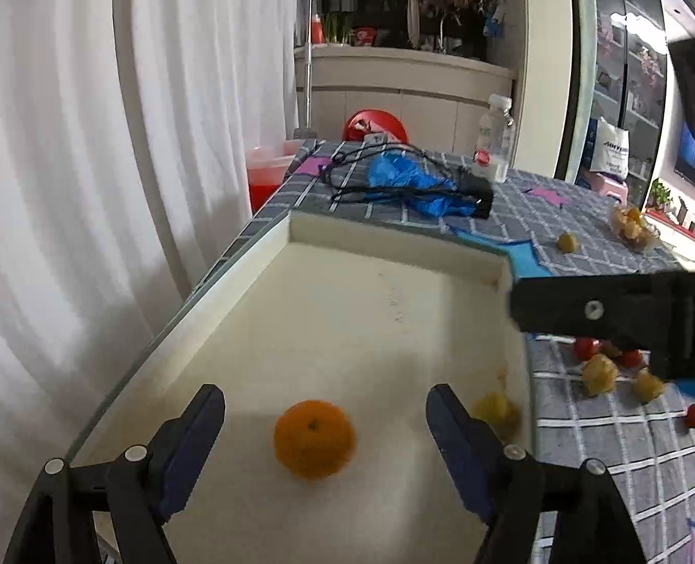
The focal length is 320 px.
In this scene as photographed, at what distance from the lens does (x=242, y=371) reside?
17.9 centimetres

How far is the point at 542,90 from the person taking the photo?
1.101 m

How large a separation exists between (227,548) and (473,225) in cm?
38.1

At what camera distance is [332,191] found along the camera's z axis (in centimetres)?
40.7

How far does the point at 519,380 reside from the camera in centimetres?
15.9

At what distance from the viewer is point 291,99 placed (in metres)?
1.384

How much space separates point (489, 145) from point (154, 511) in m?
0.594

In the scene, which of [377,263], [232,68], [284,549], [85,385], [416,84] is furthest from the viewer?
[416,84]

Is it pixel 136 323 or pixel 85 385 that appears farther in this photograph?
pixel 136 323

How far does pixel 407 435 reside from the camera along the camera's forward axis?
15.1 cm

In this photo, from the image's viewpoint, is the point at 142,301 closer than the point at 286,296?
No

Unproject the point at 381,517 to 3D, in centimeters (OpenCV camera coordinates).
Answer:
(1.8, 10.8, 11.5)

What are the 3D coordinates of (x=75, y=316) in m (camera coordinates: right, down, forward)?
(-0.453, 0.048, 0.379)

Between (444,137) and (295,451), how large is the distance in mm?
1678

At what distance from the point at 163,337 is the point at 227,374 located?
46mm

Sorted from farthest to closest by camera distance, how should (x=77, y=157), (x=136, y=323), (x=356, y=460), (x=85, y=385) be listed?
(x=136, y=323), (x=85, y=385), (x=77, y=157), (x=356, y=460)

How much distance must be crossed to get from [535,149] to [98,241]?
5.766 ft

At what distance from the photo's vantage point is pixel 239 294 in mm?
228

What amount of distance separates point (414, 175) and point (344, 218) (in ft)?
0.547

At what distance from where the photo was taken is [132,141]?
45.8 cm

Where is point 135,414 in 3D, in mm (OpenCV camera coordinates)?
(-117, 72, 134)

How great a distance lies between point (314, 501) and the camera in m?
0.120

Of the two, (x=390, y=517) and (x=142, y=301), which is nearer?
(x=390, y=517)
